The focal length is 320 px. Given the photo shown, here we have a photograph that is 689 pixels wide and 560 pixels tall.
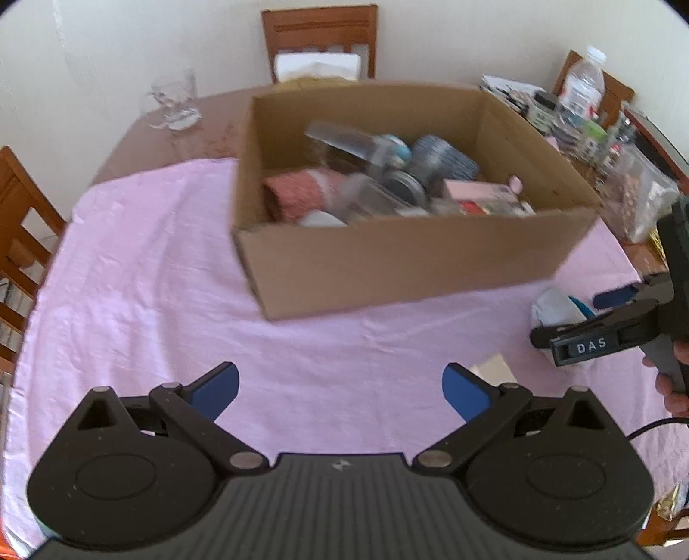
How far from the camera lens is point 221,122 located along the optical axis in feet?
1.532

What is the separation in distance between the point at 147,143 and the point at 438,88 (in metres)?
0.479

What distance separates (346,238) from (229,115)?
1.491 feet

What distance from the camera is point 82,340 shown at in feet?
0.774

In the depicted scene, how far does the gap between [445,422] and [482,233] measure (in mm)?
135

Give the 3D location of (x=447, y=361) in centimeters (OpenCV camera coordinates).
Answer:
(8.2, 5.6, 23.7)

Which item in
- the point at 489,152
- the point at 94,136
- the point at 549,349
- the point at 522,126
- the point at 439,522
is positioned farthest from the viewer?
the point at 94,136

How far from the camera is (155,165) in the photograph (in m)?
0.401

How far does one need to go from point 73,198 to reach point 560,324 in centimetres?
183.4

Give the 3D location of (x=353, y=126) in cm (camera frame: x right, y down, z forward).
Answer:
(1.3, -18.8, 33.6)

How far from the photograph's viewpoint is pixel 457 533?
1.50 inches

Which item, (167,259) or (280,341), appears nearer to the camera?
(280,341)

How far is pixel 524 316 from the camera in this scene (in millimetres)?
258

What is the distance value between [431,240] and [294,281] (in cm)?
9.2

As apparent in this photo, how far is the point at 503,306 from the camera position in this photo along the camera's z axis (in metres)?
0.264

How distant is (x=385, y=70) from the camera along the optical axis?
3.226ft

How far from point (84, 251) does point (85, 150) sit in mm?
1180

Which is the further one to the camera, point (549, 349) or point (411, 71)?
point (411, 71)

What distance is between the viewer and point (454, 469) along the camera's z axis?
55 mm

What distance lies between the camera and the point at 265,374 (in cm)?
23.2

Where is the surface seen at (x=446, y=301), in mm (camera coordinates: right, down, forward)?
(90, 10, 267)

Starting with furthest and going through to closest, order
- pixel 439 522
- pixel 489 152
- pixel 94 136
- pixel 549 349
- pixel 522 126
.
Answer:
1. pixel 94 136
2. pixel 489 152
3. pixel 522 126
4. pixel 549 349
5. pixel 439 522

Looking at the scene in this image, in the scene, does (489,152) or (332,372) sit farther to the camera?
(489,152)
